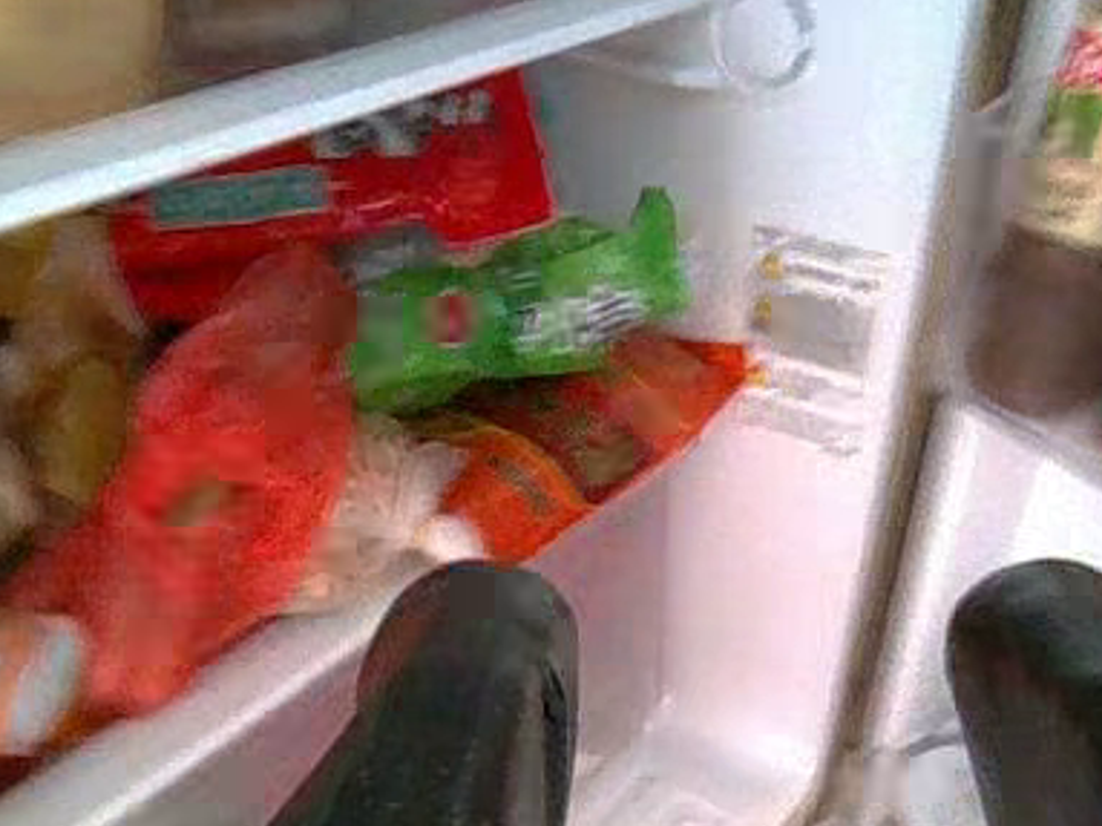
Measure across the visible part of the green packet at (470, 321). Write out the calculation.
Physical span ≈ 15.2 cm
Endpoints: (350, 356), (679, 262)
Span in the image = √((679 - 350)² + (356 - 262)²) = 342 px
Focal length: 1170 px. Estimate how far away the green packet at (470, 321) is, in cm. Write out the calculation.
Distance = focal length × physical span / span in the image = 1170 × 15.2 / 342 = 52.0 cm
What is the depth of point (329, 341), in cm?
46.3
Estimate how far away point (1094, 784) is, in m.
0.074
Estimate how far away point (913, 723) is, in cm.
70.5
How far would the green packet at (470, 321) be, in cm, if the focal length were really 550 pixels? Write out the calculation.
Distance = focal length × physical span / span in the image = 550 × 15.2 / 342 = 24.4 cm
